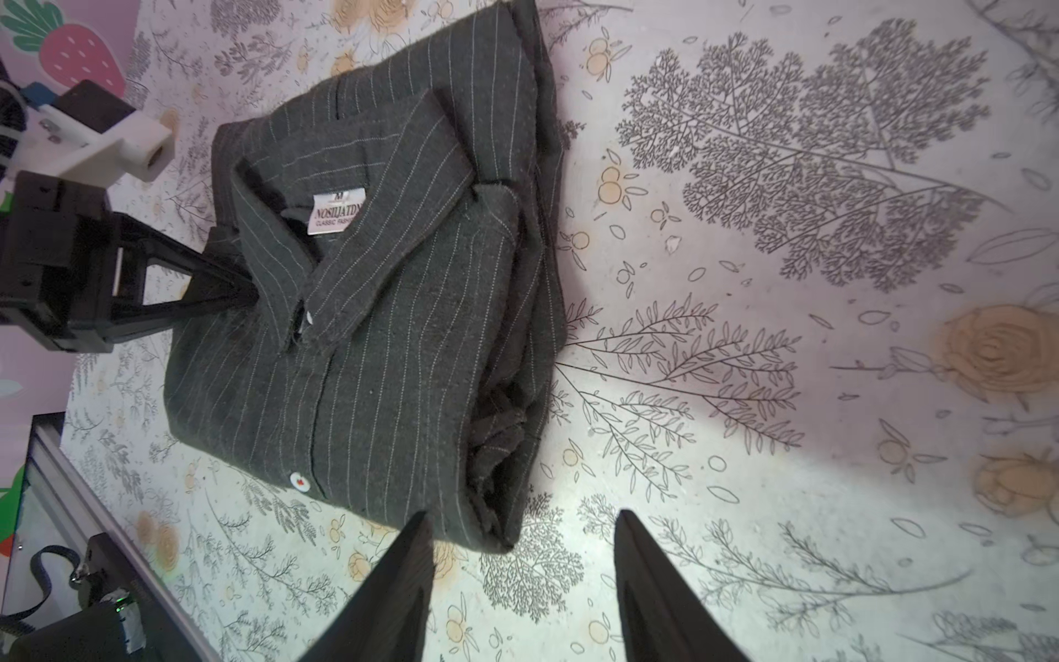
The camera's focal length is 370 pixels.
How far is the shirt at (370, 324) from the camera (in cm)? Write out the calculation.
Actual size ≈ 21.4 cm
Edges: (333, 503), (432, 35)
Size in pixels = √((432 - 333)² + (503 - 35)²) = 478 px
Distance = focal length × actual size / size in pixels = 370 × 21.4 / 478 = 16.6 cm
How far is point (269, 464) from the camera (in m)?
0.20
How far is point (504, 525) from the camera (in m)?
0.16
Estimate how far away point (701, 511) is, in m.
0.15
